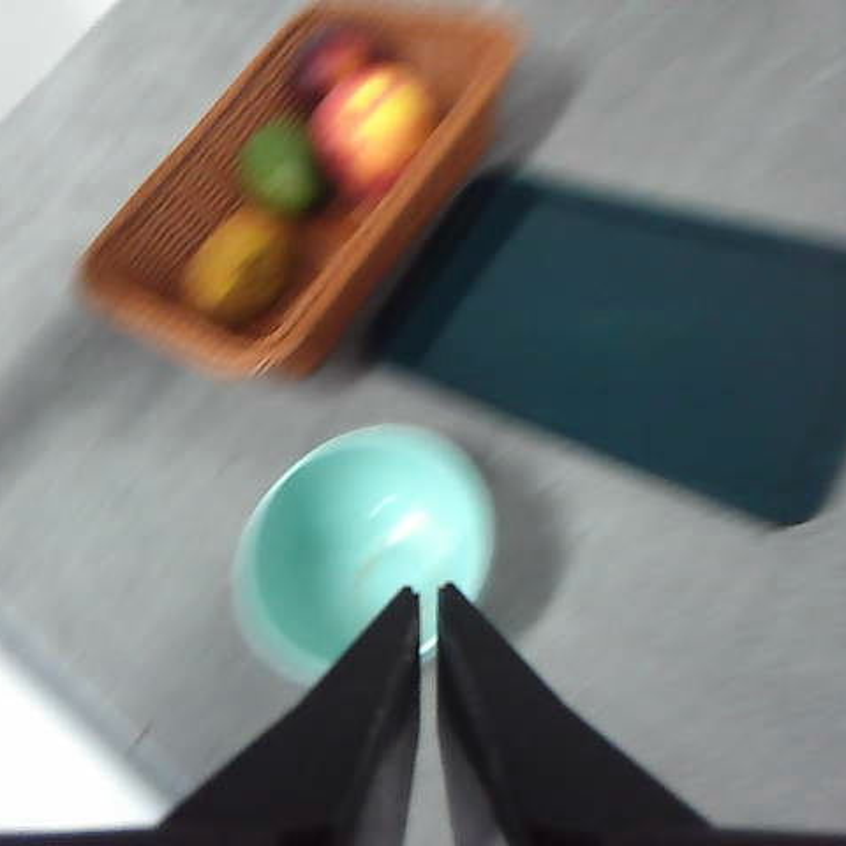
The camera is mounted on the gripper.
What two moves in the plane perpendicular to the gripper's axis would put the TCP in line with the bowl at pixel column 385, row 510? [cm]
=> 2.1 centimetres to the left, 12.5 centimetres down
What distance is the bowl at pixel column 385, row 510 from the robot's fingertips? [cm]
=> roughly 30.1 centimetres
